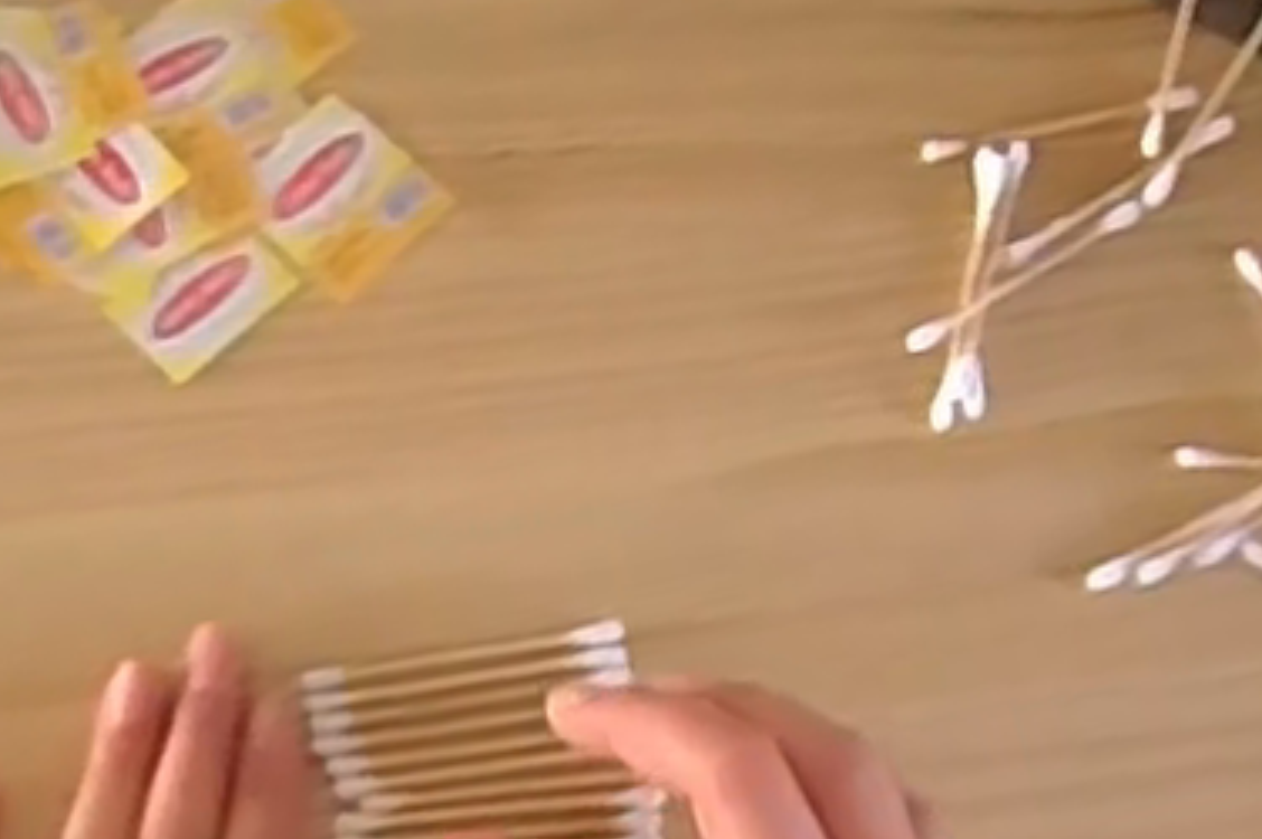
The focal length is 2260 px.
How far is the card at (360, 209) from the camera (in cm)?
55.1
